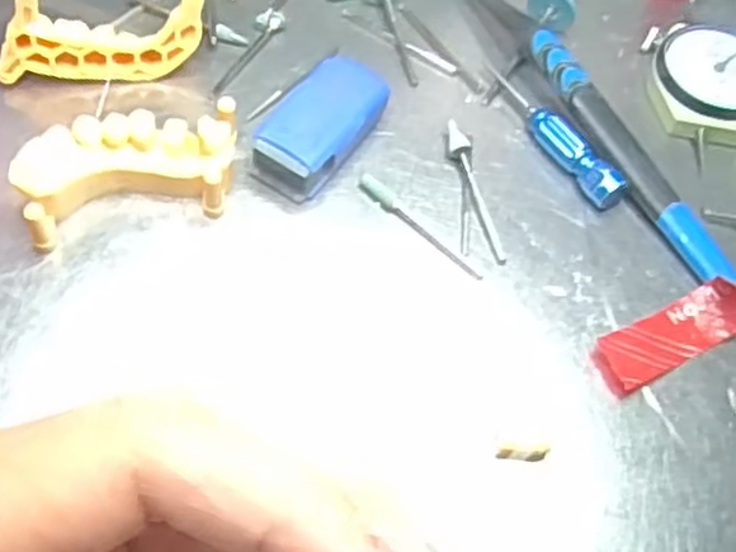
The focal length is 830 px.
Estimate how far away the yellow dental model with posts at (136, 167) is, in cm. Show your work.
Edges: (9, 182), (237, 134)
Real size ≈ 6.6 cm
Size in the image = sqrt((237 - 9)^2 + (182 - 134)^2) = 233 px
Distance = focal length * real size / size in the image = 830 * 6.6 / 233 = 23.5 cm
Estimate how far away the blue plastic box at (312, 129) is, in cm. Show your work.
Edges: (370, 67), (265, 184)
Real size ≈ 4.6 cm
Size in the image = sqrt((370 - 265)^2 + (184 - 67)^2) = 157 px
Distance = focal length * real size / size in the image = 830 * 4.6 / 157 = 24.3 cm
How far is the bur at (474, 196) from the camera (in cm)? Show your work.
Edges: (452, 119), (497, 263)
Real size ≈ 4.5 cm
Size in the image = sqrt((497 - 452)^2 + (263 - 119)^2) = 151 px
Distance = focal length * real size / size in the image = 830 * 4.5 / 151 = 24.7 cm
